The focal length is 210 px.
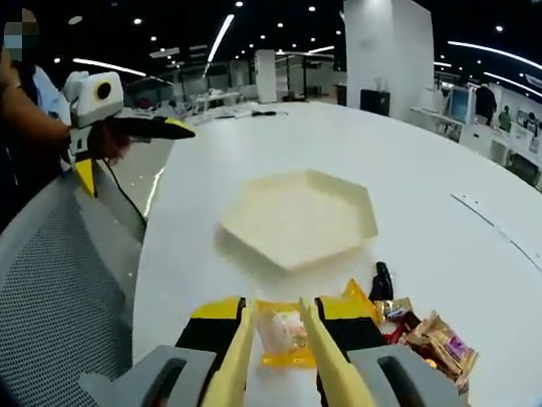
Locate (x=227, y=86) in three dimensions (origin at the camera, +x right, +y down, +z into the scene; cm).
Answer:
(-127.8, -331.6, 533.0)

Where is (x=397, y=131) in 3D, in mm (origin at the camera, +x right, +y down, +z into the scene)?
(565, -328, 790)

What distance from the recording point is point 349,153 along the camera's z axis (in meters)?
0.538

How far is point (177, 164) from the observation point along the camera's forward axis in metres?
0.562

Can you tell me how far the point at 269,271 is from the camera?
0.230m

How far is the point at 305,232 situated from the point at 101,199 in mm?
329

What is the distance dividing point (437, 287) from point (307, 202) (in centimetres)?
22.8

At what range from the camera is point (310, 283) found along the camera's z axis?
0.211 meters

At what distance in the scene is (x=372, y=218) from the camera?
24.5cm

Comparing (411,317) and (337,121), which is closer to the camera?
(411,317)

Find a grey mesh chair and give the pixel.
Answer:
(55, 270)

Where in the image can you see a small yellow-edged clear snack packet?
[282,334]

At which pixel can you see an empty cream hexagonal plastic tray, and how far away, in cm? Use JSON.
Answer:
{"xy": [301, 219], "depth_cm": 29.7}

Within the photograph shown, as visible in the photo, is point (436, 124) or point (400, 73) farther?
point (436, 124)

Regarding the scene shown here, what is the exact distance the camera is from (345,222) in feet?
0.923

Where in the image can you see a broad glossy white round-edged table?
(485, 164)

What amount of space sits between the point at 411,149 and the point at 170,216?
2.320 feet

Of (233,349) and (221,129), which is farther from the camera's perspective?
(221,129)

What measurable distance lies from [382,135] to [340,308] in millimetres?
805

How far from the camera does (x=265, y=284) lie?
215mm

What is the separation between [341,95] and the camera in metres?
3.178
